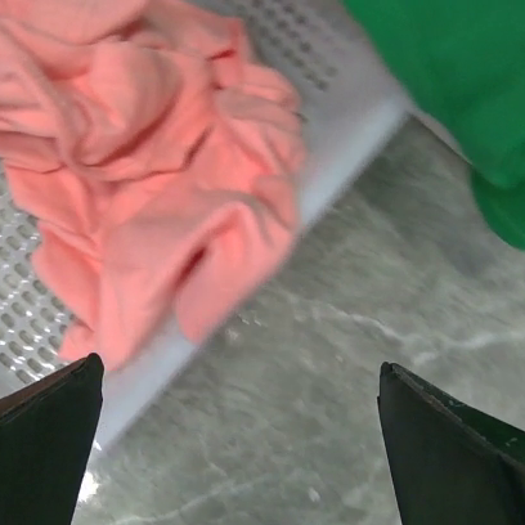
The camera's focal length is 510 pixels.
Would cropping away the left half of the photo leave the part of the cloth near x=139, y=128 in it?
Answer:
no
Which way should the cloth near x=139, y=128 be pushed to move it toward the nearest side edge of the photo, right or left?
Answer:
left
